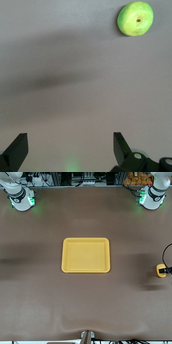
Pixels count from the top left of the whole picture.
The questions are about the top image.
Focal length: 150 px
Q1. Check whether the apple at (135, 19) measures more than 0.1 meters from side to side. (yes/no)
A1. no

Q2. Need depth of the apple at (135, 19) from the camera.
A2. The apple at (135, 19) sits about 0.336 meters away.

